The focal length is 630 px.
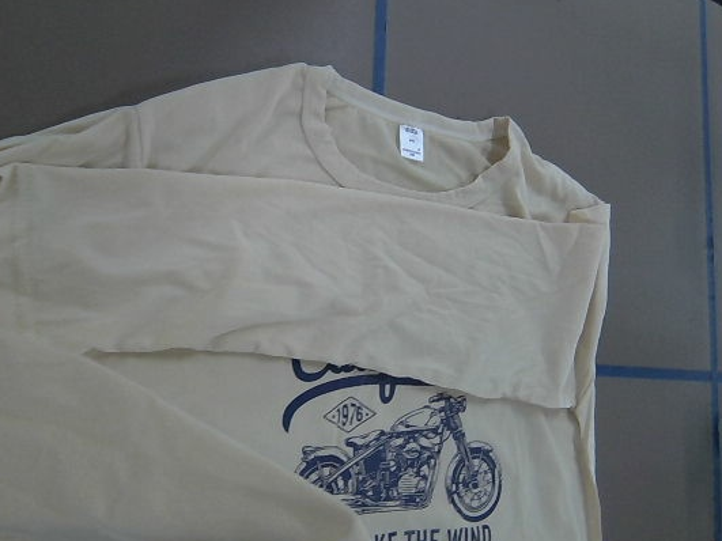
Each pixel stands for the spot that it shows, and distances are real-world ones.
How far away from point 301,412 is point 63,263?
0.166 metres

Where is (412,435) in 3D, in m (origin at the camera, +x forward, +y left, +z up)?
(0.438, -0.036, -0.114)

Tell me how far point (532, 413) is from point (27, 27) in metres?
0.429

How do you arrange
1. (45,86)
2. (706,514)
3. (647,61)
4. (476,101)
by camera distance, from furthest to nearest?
(647,61), (706,514), (476,101), (45,86)

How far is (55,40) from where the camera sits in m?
0.351

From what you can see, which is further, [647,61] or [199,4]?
[647,61]

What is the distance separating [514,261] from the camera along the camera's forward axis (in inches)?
19.80

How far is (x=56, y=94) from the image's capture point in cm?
34.8

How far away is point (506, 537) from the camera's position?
1.537 ft

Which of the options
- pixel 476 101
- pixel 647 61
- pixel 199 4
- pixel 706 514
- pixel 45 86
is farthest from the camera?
pixel 647 61

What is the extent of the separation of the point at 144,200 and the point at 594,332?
1.206 ft

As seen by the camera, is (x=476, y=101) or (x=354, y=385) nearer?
(x=354, y=385)

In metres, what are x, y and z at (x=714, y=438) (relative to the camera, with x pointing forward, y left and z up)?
(0.617, -0.340, -0.162)

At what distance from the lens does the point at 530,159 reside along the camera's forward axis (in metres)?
0.518

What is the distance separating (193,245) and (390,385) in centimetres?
16.3

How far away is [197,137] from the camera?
1.248 ft

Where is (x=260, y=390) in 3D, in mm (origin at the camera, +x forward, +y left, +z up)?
(384, 62, -74)

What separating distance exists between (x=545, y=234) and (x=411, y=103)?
154 mm

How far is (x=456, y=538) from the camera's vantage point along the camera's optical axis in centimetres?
44.5

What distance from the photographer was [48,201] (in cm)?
33.2

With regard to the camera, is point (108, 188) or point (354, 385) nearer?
point (108, 188)

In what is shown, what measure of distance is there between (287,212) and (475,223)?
15.7 centimetres

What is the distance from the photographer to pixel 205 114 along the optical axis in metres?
0.383
